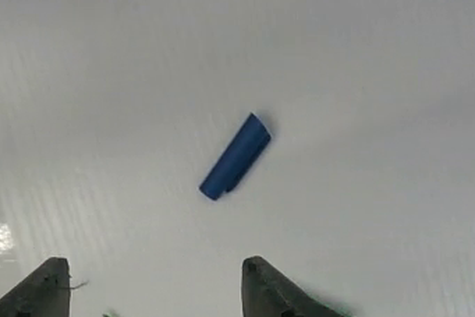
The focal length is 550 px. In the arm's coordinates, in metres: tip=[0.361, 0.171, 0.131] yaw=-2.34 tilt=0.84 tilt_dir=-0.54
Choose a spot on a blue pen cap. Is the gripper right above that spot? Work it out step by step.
Blue pen cap: pixel (251, 140)
Where the gripper would land: (216, 225)
Gap right in the picture ≈ 0.016 m
Gap up in the picture ≈ 0.039 m
Picture right, in the arm's axes = (cos(yaw), sin(yaw)) = (cos(-2.34), sin(-2.34)) = (-0.696, -0.718)
Picture up, in the arm's axes = (-sin(yaw), cos(yaw)) = (0.718, -0.696)
Move = gap right × picture right + gap up × picture up = 0.016 × (-0.696, -0.718) + 0.039 × (0.718, -0.696) = (0.017, -0.039) m
Target = tip + move = (0.361, 0.171) + (0.017, -0.039) = (0.378, 0.132) m
Length of the move = √(0.017² + (-0.039)²) = 0.043 m
Lined up (within 0.02 m)? 0.043 ≥ 0.02, so no
